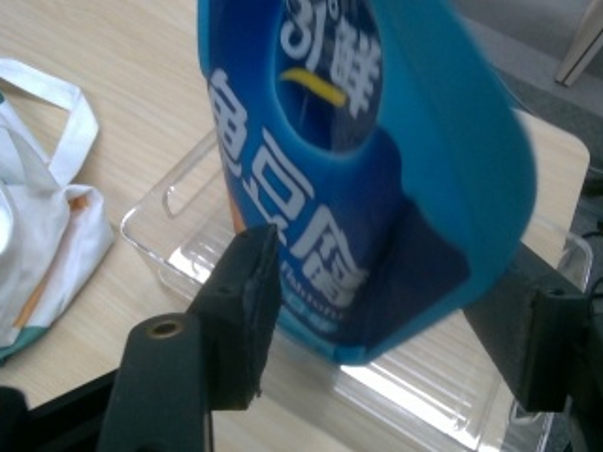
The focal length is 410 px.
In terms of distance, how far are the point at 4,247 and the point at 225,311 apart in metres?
0.231

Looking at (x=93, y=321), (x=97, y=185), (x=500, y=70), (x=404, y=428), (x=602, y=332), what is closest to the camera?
(x=602, y=332)

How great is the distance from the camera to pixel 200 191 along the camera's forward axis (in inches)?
13.64

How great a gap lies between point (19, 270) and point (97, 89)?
0.198m

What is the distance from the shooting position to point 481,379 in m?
0.282

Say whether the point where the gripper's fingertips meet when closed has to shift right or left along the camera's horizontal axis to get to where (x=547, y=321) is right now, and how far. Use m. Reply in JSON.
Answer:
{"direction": "right", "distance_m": 0.025}

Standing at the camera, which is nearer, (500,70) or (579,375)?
(579,375)

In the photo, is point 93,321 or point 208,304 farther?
point 93,321

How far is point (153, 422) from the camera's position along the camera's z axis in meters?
0.051

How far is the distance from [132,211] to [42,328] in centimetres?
10.8

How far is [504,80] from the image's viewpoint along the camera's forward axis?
129.7 cm

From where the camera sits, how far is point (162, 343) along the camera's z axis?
0.065 meters

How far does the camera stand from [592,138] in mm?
1191

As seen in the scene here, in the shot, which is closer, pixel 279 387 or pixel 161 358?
pixel 161 358

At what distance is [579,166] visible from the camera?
38.0 cm

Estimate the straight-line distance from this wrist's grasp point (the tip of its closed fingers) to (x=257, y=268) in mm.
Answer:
38

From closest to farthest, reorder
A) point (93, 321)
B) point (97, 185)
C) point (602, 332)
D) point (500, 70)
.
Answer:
point (602, 332) < point (93, 321) < point (97, 185) < point (500, 70)

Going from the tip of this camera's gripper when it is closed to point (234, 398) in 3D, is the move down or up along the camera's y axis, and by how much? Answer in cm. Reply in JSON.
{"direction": "down", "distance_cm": 2.5}

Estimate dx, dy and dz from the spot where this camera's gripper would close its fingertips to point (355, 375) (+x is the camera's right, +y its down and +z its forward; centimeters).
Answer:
(2.0, 9.7, 17.0)

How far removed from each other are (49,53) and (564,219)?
50.8 centimetres

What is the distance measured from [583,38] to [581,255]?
1321 mm

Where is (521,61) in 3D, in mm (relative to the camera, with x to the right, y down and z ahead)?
(753, -566, 1343)

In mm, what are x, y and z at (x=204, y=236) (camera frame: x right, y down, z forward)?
(-75, 8, 326)

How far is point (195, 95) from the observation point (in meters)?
0.396

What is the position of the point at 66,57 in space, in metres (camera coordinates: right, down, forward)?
(-0.224, -0.162, 0.409)

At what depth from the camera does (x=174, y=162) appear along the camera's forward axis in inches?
14.12
